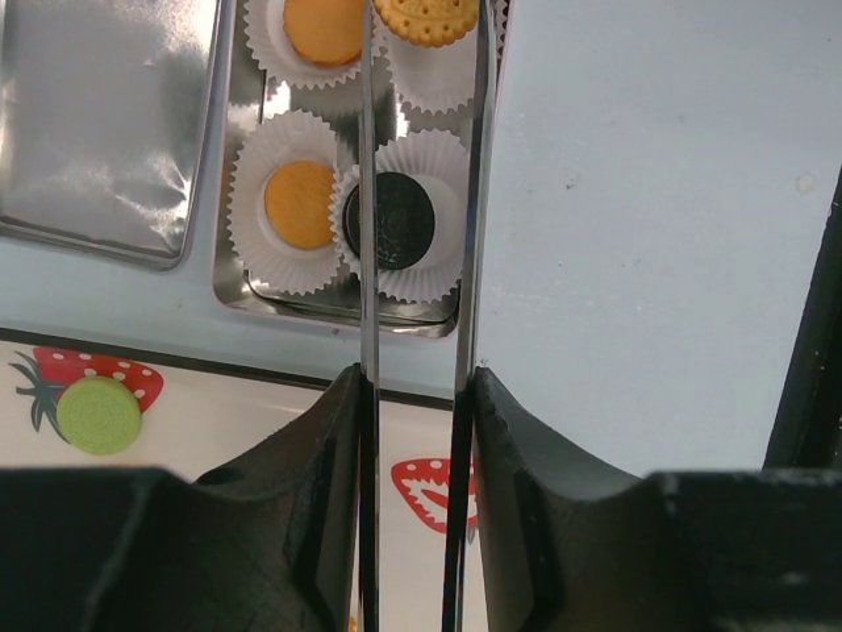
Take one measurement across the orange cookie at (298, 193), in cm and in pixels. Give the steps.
Real span ~ 4.2 cm
Endpoints: (298, 161), (298, 246)
Span in the image = 246 - 161 = 85 px
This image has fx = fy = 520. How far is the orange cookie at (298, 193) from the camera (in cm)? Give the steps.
Depth = focal length * real span / span in the image = 520 * 4.2 / 85 = 25.7 cm
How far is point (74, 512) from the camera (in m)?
0.033
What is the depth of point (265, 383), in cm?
28.0
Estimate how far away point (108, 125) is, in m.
0.265
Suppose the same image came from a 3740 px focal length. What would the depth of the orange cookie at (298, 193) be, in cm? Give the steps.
Depth = focal length * real span / span in the image = 3740 * 4.2 / 85 = 184.8 cm
